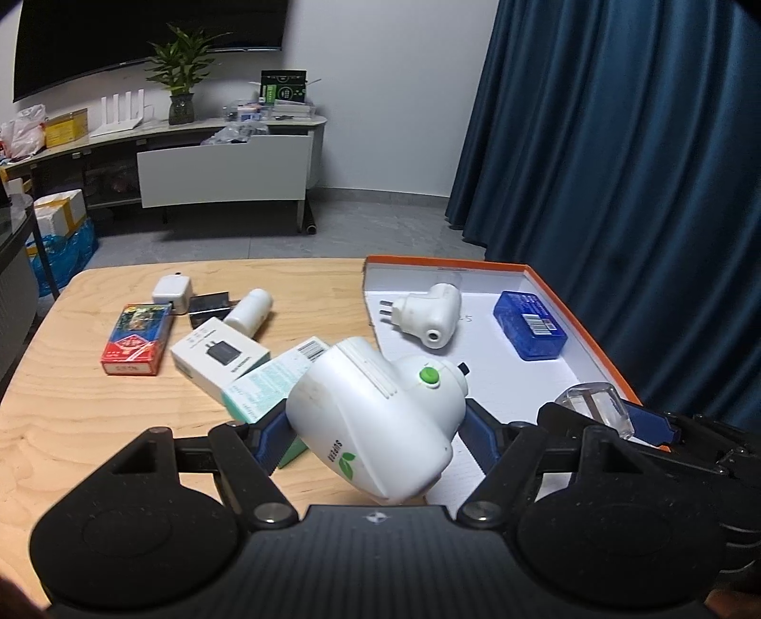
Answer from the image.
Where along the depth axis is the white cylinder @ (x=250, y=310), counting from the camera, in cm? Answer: 31.8 cm, roughly.
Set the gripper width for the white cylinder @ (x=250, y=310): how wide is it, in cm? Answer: Best guess: 3.1 cm.
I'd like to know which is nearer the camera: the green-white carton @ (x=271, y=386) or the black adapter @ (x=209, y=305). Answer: The green-white carton is closest.
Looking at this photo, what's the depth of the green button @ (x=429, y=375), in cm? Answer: About 12.5 cm from the camera.
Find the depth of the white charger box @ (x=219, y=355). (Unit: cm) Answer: 27.2 cm.
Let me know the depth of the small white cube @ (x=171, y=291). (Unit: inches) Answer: I'd say 12.7 in.
